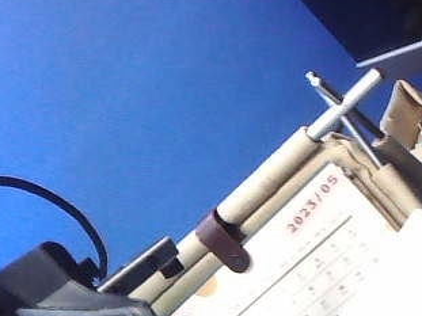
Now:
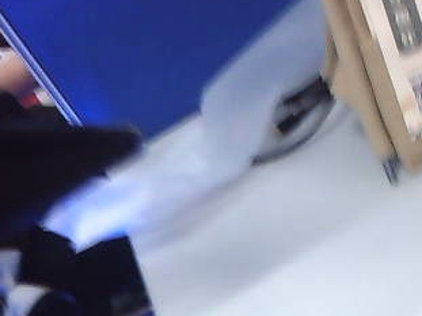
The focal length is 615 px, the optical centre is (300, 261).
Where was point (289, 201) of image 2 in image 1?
out of view
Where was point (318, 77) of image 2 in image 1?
out of view
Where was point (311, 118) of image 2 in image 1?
out of view
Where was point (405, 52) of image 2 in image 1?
out of view
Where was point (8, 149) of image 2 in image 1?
out of view
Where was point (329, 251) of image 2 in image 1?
out of view
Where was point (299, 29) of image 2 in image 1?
out of view
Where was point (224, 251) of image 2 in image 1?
out of view
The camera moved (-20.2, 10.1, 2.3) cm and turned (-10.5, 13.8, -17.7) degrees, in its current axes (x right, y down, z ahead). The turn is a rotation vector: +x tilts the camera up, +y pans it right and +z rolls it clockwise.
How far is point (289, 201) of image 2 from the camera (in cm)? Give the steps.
Same point in image 1: out of view, so can't triangulate
Depth ≈ 40.9 cm
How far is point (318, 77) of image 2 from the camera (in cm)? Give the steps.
Same point in image 1: out of view, so can't triangulate
Depth ≈ 45.0 cm
